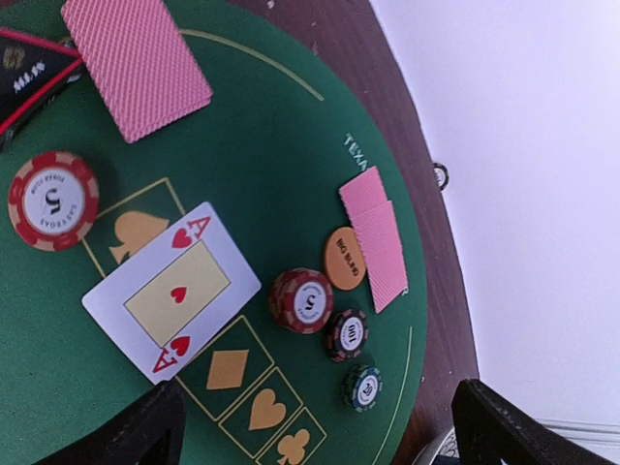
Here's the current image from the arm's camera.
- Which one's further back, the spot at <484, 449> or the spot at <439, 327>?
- the spot at <439, 327>
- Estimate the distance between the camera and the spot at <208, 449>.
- 0.161m
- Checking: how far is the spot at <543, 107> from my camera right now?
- 0.300m
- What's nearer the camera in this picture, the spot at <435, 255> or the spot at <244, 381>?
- the spot at <244, 381>
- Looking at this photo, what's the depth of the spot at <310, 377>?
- 0.223m
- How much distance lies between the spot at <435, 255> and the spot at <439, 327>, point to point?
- 0.092m
